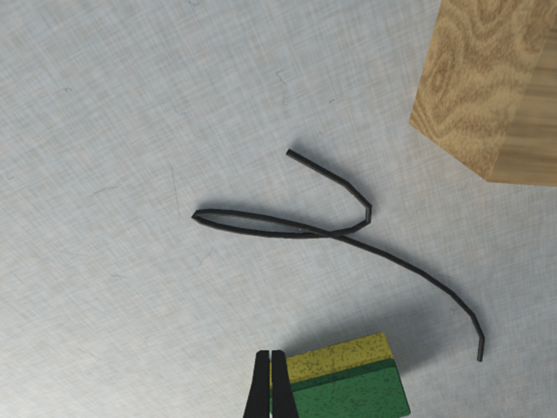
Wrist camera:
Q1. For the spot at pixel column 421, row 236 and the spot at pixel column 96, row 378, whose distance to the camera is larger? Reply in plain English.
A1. the spot at pixel column 96, row 378

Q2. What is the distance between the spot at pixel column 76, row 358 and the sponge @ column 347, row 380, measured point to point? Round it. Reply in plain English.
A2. Around 0.18m, point to point.

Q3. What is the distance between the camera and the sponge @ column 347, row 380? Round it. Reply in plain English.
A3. 0.21m or so.

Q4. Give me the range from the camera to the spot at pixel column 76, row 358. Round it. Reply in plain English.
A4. About 0.23m from the camera.

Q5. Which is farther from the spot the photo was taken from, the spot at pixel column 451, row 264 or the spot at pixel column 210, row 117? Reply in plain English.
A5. The spot at pixel column 451, row 264 sits farther back.

